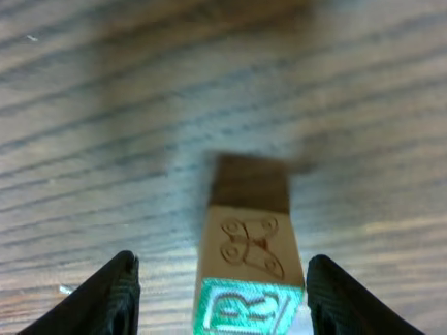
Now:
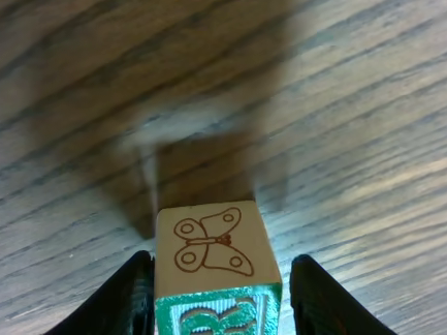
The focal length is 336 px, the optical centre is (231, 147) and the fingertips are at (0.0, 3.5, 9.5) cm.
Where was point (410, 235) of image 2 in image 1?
[414, 273]
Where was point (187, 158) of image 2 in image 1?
[243, 168]
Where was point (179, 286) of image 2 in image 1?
[221, 272]
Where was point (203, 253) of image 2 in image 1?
[244, 251]
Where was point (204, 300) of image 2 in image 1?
[239, 288]
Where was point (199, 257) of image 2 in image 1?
[240, 253]
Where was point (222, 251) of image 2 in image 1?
[259, 253]
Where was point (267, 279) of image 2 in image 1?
[294, 284]
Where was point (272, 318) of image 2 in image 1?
[289, 315]
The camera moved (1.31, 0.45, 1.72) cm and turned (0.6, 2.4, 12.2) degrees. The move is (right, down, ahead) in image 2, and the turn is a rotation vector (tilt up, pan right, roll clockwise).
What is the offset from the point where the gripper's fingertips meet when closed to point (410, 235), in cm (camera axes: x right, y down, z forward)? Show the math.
Match in image 1: (414, 273)
Lens distortion: small
Without the rotation = (414, 273) rotated by (-0.6, -2.4, -12.2) degrees = (419, 235)
Parallax in x = 419 - 410 = 9 px, too small to triangulate
Estimated depth ≈ 12.3 cm
Right of the camera = (x - centre x) × depth / focal length = (410 - 231) × 12.3 / 336 = 6.6 cm
Down from the camera = (y - centre y) × depth / focal length = (235 - 147) × 12.3 / 336 = 3.2 cm
From the fingertips = (right, down, depth) - fingertips = (6.6, 3.2, 12.3) - (0.0, 3.5, 9.5) = (6.6, -0.3, 2.8) cm
Would the fingertips close on that exact spot? no
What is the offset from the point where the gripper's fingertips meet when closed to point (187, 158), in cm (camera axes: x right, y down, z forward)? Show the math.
Match in image 1: (243, 168)
Lens distortion: small
Without the rotation = (243, 168) rotated by (-0.6, -2.4, -12.2) degrees = (234, 170)
Parallax in x = 234 - 187 = 47 px
Pixels from centre = 234 - 231 = 3 px
Depth = (focal length × move right - pixels from centre × move ahead) / parallax = (336 × 1.31 - 3 × 1.72) / 47 = (440.16 - 5.16) / 47 = 435 / 47 = 9.3 cm
Right of the camera = (x - centre x) × depth / focal length = (187 - 231) × 9.3 / 336 = -1.2 cm
Down from the camera = (y - centre y) × depth / focal length = (158 - 147) × 9.3 / 336 = 0.3 cm
From the fingertips = (right, down, depth) - fingertips = (-1.2, 0.3, 9.3) - (0.0, 3.5, 9.5) = (-1.2, -3.2, -0.2) cm
Would the fingertips close on that exact spot? no
